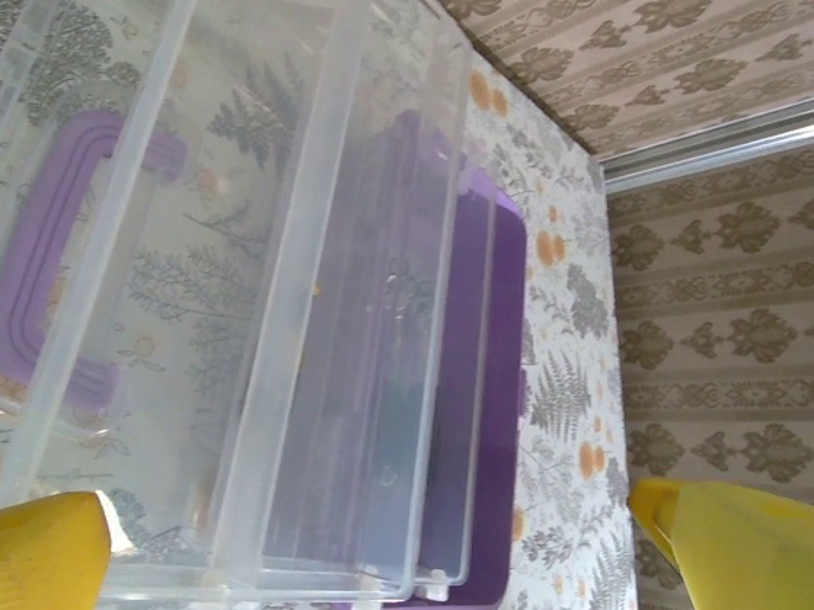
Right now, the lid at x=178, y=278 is 8.4 inches from the gripper tips.
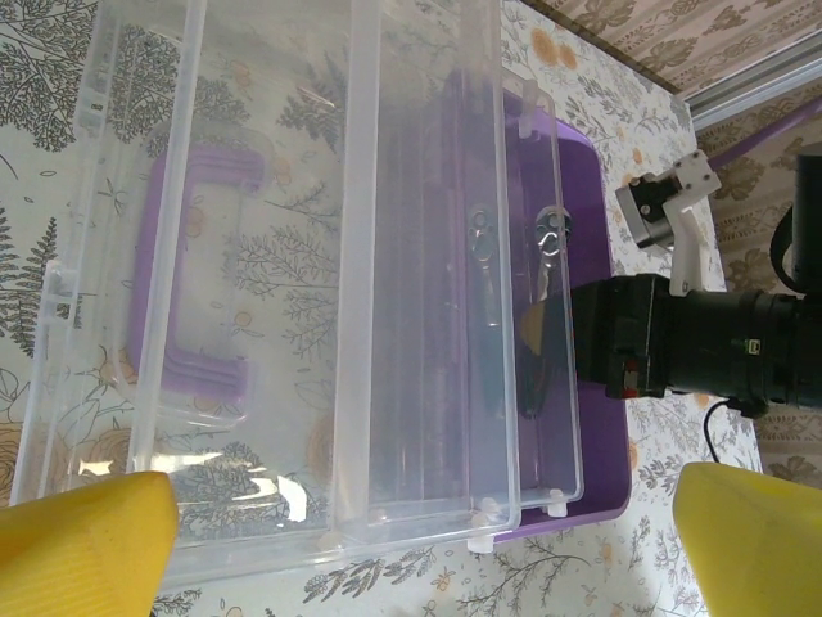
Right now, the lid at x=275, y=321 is 7.7 inches from the gripper tips.
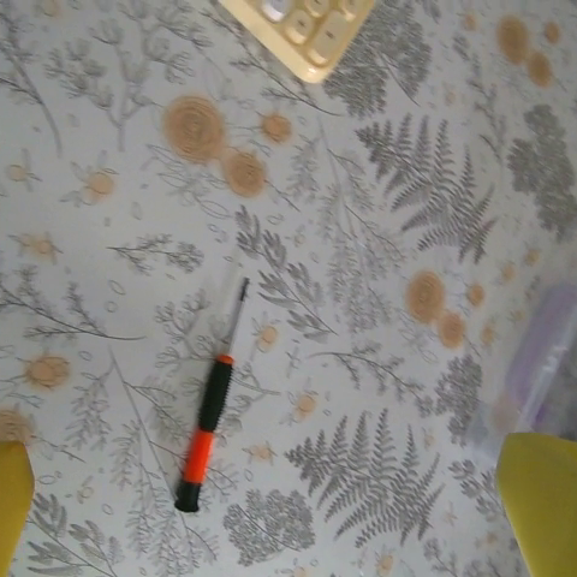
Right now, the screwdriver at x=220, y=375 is 7.7 inches from the gripper tips.
